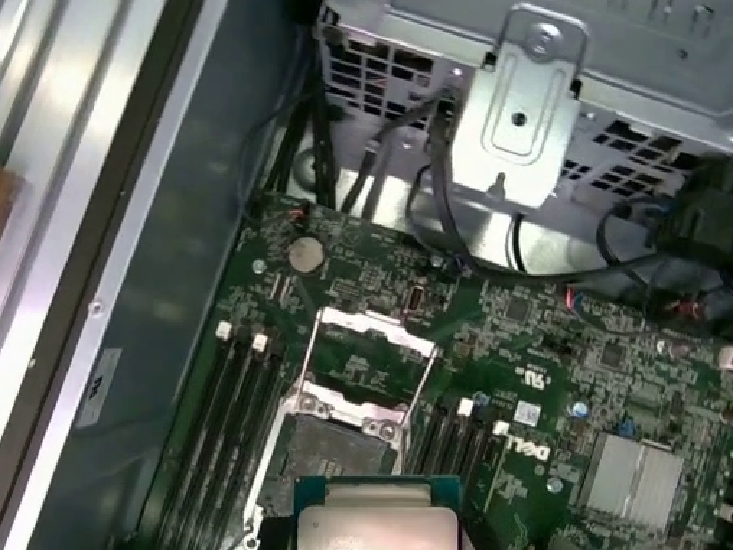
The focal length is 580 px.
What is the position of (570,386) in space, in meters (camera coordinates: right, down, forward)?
(0.114, 0.062, 0.320)

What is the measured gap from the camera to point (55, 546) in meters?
0.211

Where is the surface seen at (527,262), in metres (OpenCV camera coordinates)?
(0.094, -0.007, 0.342)

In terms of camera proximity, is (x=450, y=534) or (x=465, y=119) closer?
(x=450, y=534)

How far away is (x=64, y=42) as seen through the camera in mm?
360

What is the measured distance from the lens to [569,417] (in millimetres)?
317

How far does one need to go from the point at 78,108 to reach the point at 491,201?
263 mm

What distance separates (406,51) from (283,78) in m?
0.088

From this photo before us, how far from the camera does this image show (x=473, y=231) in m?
0.346

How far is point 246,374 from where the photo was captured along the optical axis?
0.313 metres

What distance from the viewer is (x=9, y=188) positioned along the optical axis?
33.9 cm

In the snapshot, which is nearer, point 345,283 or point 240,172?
point 240,172

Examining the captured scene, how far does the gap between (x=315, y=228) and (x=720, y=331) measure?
237 mm

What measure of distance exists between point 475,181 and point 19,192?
27.8 centimetres

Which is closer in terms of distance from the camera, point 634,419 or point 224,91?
point 224,91

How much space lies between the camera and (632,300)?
1.110 ft

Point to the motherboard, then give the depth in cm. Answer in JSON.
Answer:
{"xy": [608, 376], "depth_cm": 32.1}

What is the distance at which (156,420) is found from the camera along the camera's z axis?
0.285m
